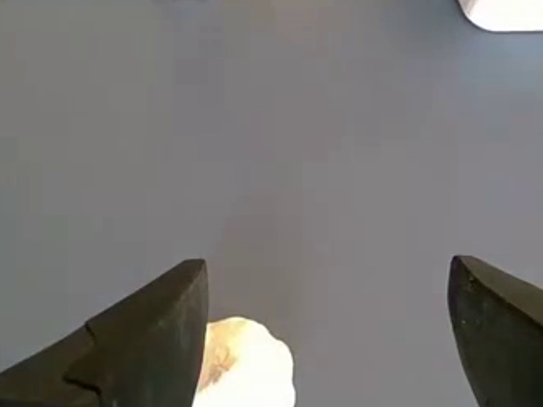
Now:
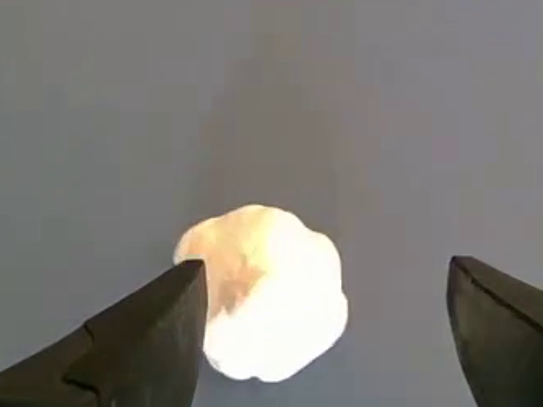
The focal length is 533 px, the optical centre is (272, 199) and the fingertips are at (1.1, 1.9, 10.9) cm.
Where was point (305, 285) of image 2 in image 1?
[267, 374]
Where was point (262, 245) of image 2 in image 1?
[241, 343]
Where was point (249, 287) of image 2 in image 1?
[229, 367]
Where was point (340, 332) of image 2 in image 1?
out of view
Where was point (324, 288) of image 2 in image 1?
[279, 379]
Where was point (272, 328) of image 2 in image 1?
[246, 397]
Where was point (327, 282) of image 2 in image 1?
[282, 375]
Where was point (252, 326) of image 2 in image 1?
[229, 398]
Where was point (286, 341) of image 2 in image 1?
out of view
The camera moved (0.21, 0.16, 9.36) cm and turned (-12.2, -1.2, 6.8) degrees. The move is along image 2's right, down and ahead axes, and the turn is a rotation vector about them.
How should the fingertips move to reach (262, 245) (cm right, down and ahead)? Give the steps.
In image 1: (241, 343)
Lens distortion: small, but there's too little parallax to triangulate reliably
Estimated depth: about 16.3 cm
Right of the camera = (x - centre x) * depth / focal length = (262 - 272) * 16.3 / 533 = -0.3 cm
Down from the camera = (y - centre y) * depth / focal length = (245 - 199) * 16.3 / 533 = 1.4 cm
Offset = (right, down, depth) - fingertips = (-0.3, 1.4, 16.3) - (1.1, 1.9, 10.9) = (-1.4, -0.5, 5.4) cm
Between the fingers? no
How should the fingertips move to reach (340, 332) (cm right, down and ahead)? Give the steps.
In image 1: out of view, so can't triangulate
Estimated depth: about 17.8 cm
Right of the camera = (x - centre x) * depth / focal length = (340 - 272) * 17.8 / 533 = 2.3 cm
Down from the camera = (y - centre y) * depth / focal length = (332 - 199) * 17.8 / 533 = 4.4 cm
Offset = (right, down, depth) - fingertips = (2.3, 4.4, 17.8) - (1.1, 1.9, 10.9) = (1.2, 2.5, 6.9) cm
Between the fingers? no
